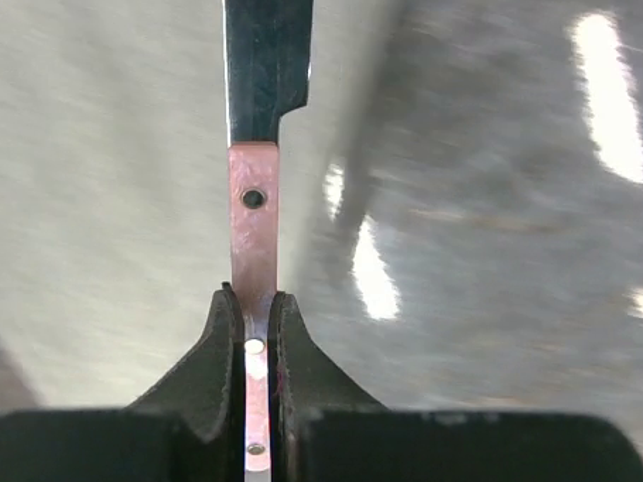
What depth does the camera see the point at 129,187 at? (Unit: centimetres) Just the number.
23.1
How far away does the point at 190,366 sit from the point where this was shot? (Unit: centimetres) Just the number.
9.3
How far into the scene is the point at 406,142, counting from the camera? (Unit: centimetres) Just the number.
19.7
